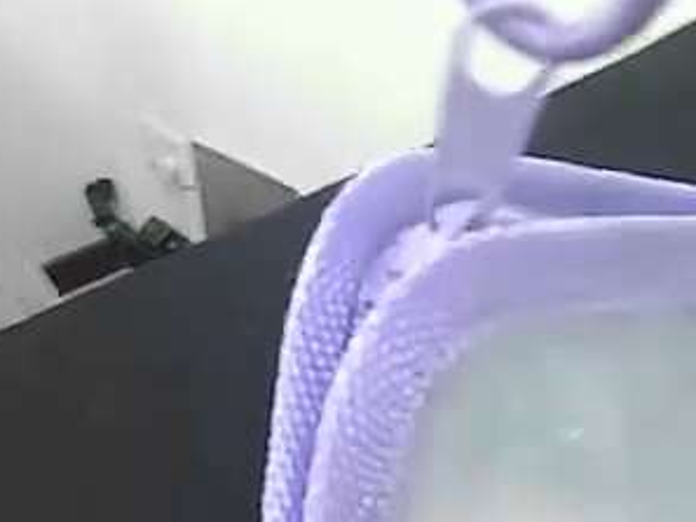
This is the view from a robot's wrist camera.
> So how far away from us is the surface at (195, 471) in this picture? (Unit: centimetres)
38.7 cm
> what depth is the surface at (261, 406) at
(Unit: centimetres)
41.1 cm
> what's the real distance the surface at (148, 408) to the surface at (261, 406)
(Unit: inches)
1.8 in
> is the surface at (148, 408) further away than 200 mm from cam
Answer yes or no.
yes
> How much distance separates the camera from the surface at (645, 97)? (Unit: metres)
0.560 m
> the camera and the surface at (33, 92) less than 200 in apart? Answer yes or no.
yes
